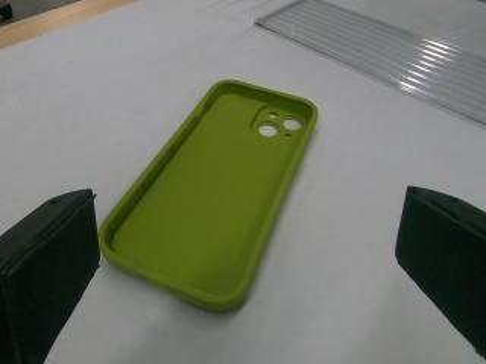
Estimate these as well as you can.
How wide does the hand have to open to take the case, in centimeters? -> Somewhere near 7.7 cm.
How far is the case from where the picture was taken, in centimeters? -> 18.5 cm.
